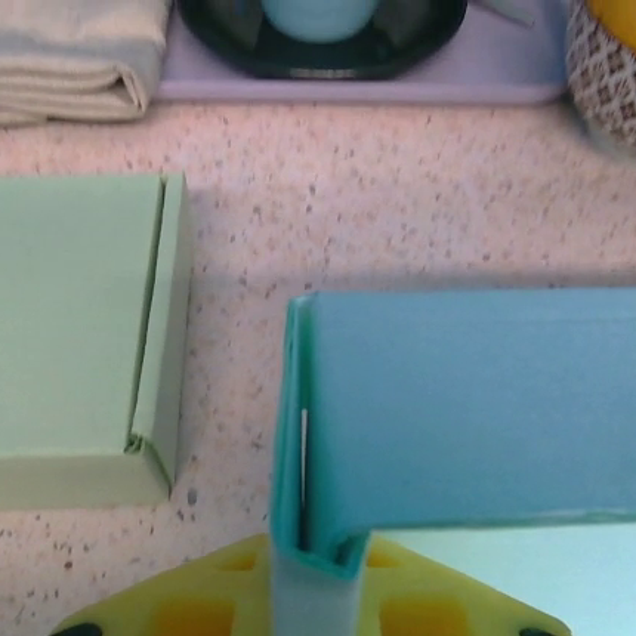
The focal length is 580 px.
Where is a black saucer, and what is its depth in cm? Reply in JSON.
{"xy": [407, 30], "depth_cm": 29.0}
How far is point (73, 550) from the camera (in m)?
0.175
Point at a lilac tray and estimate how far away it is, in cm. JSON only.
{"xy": [499, 62], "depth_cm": 29.3}
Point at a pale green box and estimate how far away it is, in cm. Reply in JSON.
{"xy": [6, 311], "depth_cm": 17.0}
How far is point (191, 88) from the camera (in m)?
0.270
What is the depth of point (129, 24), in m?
0.279
